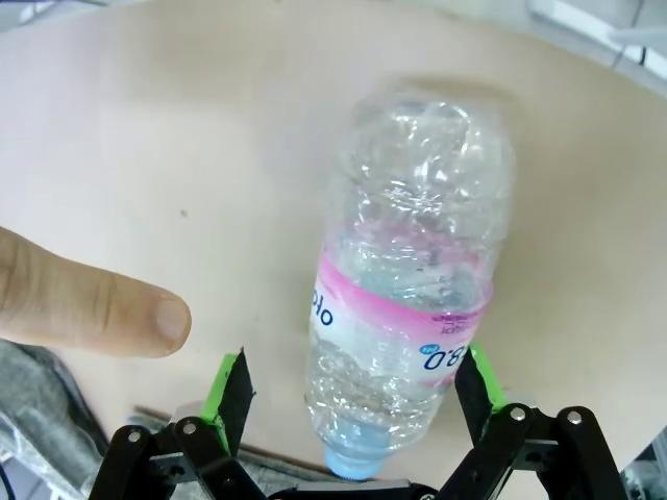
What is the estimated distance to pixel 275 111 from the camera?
13.1cm

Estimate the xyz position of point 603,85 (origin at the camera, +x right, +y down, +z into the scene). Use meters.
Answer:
(0.092, -0.059, 0.095)

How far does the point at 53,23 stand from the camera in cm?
12.8

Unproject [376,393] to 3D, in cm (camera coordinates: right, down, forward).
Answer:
(1.5, 4.4, 12.1)

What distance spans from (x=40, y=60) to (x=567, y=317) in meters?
0.288

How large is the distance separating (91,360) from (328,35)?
0.284 meters

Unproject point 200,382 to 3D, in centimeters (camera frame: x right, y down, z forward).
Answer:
(-8.2, 7.7, 22.2)

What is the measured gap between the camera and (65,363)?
277 millimetres

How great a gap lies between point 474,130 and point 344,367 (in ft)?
0.266

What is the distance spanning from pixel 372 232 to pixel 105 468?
9.4 cm

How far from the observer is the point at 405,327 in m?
0.103

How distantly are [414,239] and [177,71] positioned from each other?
0.370 ft

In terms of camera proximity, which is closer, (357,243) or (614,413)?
(357,243)

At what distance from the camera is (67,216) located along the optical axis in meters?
0.185

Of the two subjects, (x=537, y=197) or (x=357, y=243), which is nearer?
(x=357, y=243)

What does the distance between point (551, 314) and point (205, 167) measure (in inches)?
6.16

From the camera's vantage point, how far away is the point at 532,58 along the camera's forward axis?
99mm

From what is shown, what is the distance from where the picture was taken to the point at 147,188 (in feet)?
0.527

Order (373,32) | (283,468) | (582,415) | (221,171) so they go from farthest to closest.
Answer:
(283,468) > (221,171) > (373,32) > (582,415)

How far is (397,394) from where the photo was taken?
120 mm

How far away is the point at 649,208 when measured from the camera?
10.9cm

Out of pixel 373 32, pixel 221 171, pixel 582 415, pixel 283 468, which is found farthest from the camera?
pixel 283 468

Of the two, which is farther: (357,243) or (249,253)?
(249,253)
